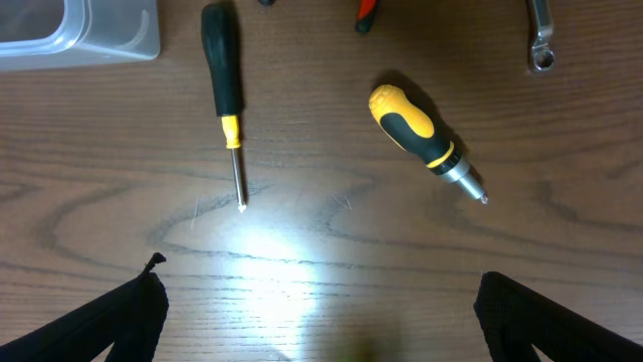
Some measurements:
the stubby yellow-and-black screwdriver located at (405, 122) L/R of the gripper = right
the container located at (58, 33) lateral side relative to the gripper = left
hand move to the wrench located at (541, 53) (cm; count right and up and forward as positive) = (15.5, 5.7, 17.2)
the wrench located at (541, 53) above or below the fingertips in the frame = above
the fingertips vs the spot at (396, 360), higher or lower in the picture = higher
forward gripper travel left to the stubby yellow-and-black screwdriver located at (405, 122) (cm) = 14.0
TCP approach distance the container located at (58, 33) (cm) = 9.1
